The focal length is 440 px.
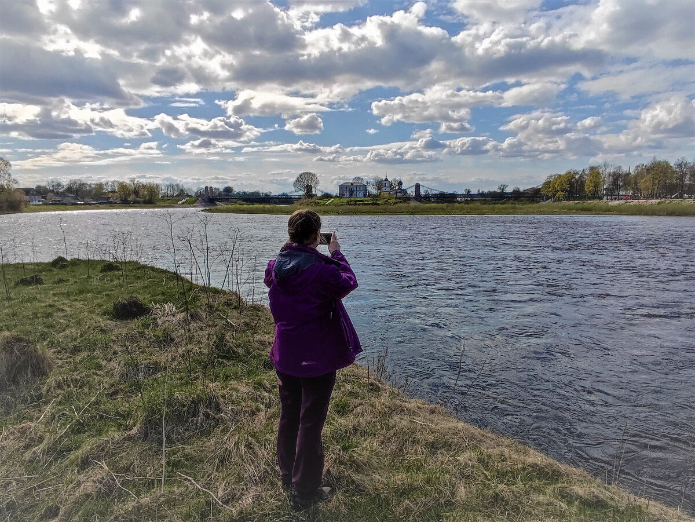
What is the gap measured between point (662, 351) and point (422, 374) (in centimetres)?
587

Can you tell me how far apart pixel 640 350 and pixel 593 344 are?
949mm

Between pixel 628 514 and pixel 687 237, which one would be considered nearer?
pixel 628 514

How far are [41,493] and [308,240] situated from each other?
11.2ft

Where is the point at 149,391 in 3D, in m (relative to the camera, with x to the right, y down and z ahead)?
(-2.79, 1.83, 6.20)

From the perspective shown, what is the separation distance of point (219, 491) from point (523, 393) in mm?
5871

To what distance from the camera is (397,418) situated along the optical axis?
5859 mm

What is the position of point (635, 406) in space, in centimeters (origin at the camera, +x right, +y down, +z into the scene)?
(490, 248, 749)

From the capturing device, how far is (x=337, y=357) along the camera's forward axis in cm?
376

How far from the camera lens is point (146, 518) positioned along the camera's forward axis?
12.4 feet

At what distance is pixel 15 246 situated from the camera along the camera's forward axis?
27.8m

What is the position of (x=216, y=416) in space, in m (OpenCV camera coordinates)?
(-1.64, 1.95, 5.50)

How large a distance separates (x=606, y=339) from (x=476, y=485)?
28.0 ft

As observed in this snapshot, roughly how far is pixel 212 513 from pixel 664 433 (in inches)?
259

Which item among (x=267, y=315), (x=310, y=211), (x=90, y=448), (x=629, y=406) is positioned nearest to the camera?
(x=310, y=211)

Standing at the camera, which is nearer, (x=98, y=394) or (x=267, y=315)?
(x=98, y=394)

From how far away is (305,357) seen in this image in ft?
12.0

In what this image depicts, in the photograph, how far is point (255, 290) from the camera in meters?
16.3

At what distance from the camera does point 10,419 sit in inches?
213

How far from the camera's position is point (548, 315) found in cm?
1341

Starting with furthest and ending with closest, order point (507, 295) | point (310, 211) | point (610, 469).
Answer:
point (507, 295), point (610, 469), point (310, 211)

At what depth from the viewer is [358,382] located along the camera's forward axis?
287 inches
